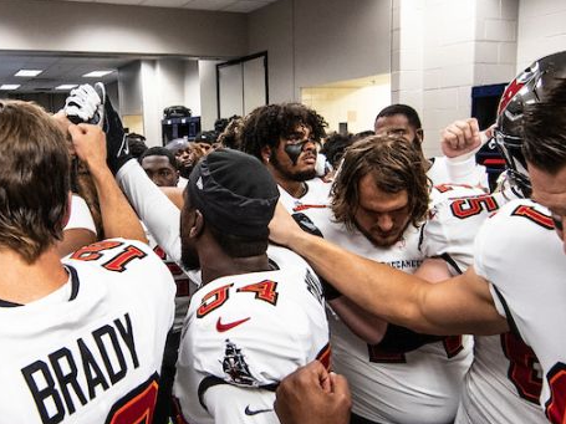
The camera sees the red and pewter football helmet at a depth of 1.28 m.
